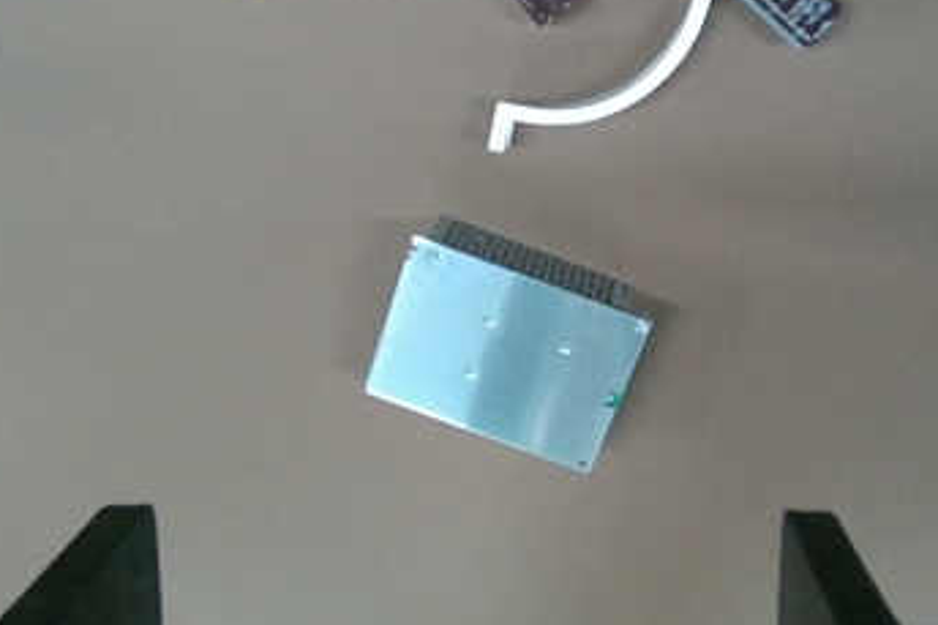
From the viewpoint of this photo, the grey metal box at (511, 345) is 55.2 cm away.
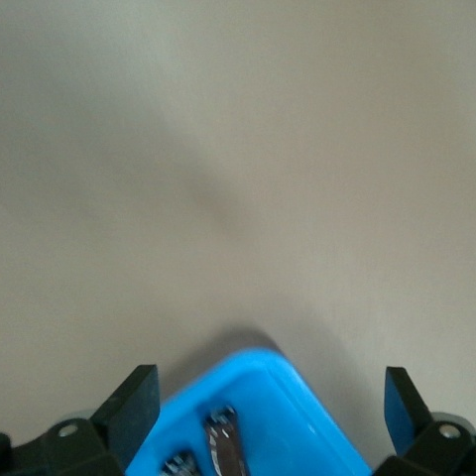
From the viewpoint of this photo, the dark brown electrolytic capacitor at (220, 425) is 30.3 cm away.
